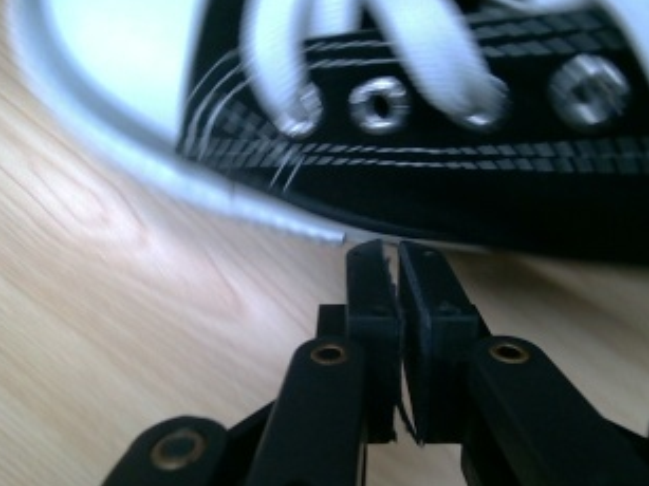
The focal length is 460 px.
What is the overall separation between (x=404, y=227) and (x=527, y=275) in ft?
0.158

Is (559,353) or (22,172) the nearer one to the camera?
(559,353)

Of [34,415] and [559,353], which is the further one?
[34,415]

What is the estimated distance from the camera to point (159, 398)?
0.141 m

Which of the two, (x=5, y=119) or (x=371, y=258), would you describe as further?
(x=5, y=119)

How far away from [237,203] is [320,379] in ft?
0.246

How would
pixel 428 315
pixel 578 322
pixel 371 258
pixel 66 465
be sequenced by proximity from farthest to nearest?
pixel 66 465 → pixel 578 322 → pixel 371 258 → pixel 428 315

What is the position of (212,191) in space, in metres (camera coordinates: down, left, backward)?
(-0.014, 0.031, -0.130)

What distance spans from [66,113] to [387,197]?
0.107 metres

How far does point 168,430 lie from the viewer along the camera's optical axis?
6.2 centimetres

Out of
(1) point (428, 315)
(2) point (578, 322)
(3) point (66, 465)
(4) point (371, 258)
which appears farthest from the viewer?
(3) point (66, 465)

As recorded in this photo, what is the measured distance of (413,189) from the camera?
0.108 m

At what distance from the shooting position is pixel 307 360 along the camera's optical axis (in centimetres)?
7.1

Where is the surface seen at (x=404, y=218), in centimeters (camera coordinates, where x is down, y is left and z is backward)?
(-0.5, -1.7, -9.8)

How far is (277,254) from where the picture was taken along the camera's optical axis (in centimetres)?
13.5

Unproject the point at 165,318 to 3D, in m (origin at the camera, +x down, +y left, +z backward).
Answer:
(0.023, 0.047, -0.140)

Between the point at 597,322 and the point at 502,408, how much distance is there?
0.083 m

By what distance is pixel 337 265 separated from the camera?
133mm

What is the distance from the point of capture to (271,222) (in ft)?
0.436

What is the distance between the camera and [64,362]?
0.476 ft

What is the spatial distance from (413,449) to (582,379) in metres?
0.052

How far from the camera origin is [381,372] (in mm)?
77

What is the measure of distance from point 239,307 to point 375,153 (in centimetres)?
6.1
